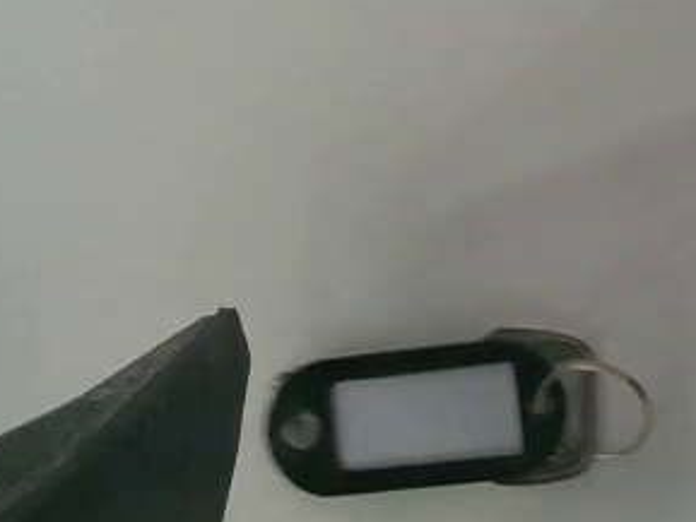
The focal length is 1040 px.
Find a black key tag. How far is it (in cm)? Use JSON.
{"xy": [473, 412], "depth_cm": 16.5}
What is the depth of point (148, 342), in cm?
17.8
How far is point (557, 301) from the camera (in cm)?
16.8
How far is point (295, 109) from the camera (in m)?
0.178
